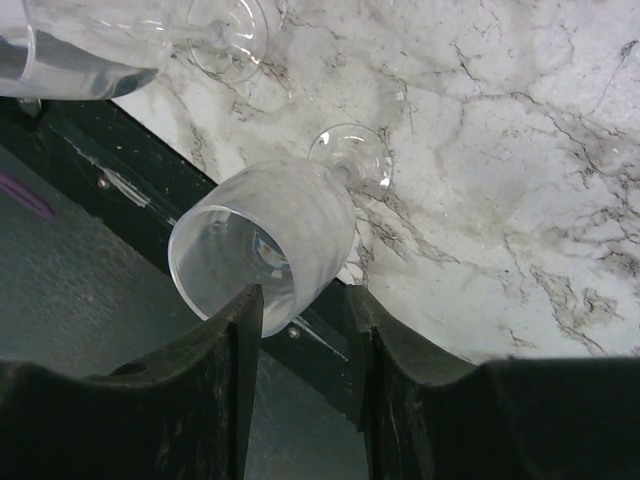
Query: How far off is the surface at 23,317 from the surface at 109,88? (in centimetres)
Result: around 49.6 centimetres
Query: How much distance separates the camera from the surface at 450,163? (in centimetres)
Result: around 28.0 centimetres
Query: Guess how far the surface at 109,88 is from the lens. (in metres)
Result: around 0.181 metres
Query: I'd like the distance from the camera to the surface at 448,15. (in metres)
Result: around 0.244 metres
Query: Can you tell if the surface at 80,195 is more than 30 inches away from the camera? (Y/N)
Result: N
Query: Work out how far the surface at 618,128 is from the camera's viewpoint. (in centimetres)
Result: around 24.0 centimetres
